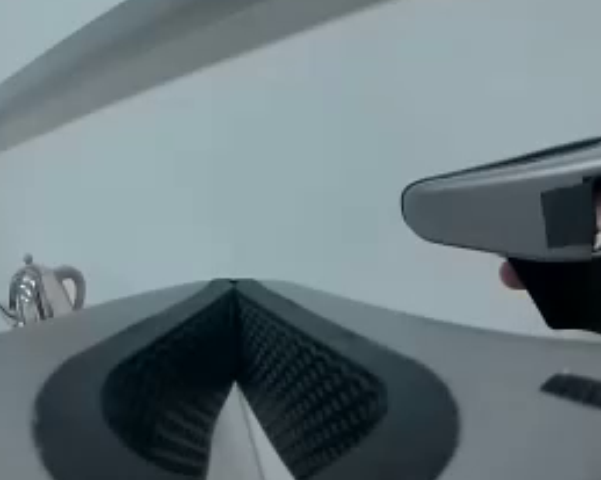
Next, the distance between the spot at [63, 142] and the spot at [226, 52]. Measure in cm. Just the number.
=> 61.9
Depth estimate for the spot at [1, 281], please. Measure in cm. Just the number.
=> 124.4
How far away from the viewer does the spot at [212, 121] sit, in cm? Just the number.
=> 70.6
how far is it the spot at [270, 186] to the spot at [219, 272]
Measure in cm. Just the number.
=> 24.6
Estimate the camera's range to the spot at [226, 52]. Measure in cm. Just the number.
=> 64.6
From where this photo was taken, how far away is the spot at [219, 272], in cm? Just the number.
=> 81.9
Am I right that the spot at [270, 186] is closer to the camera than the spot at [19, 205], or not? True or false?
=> true
